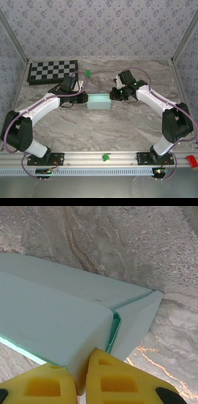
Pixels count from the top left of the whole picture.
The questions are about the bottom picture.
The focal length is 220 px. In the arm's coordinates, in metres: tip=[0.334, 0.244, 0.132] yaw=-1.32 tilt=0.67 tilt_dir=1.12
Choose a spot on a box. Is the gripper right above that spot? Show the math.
Box: pixel (21, 303)
Where the gripper would land: (109, 344)
Error right in the picture ≈ -0.034 m
Error up in the picture ≈ 0.024 m
Picture right, in the arm's axes = (cos(yaw), sin(yaw)) = (cos(-1.32), sin(-1.32)) = (0.248, -0.969)
Picture up, in the arm's axes = (-sin(yaw), cos(yaw)) = (0.969, 0.248)
Move = error right * picture right + error up * picture up = -0.034 * (0.248, -0.969) + 0.024 * (0.969, 0.248) = (0.015, 0.039) m
Target = tip + move = (0.334, 0.244) + (0.015, 0.039) = (0.349, 0.283) m
Length of the move = sqrt(0.015^2 + 0.039^2) = 0.042 m
Lined up (within 0.02 m)? 0.042 >= 0.02, so no
